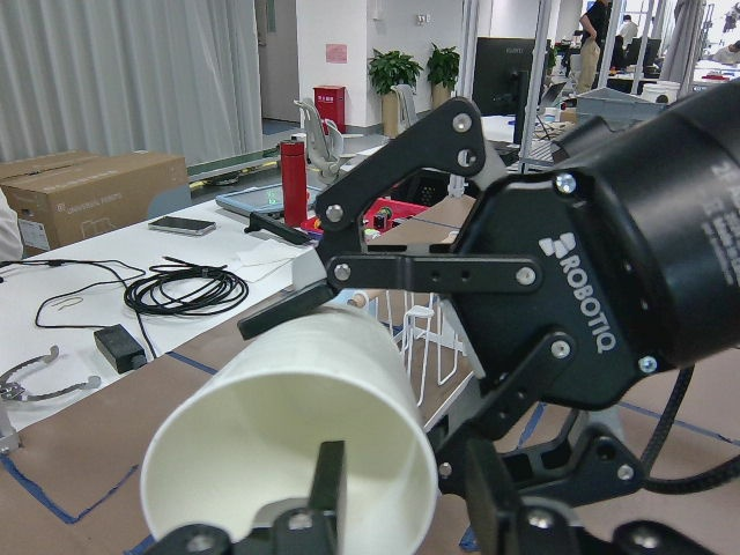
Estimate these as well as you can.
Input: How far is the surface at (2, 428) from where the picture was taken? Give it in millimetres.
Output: 552 millimeters.
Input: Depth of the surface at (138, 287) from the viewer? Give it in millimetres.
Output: 1079 millimeters.
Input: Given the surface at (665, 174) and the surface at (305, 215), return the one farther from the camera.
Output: The surface at (305, 215).
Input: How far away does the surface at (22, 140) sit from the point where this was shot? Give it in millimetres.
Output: 3166 millimeters.
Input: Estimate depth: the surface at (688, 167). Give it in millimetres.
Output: 142 millimeters.
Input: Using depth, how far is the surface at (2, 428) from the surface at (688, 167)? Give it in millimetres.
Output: 648 millimeters.
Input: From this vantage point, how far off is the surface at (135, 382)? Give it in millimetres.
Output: 688 millimeters.
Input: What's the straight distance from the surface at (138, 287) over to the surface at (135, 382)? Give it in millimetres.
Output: 441 millimeters.
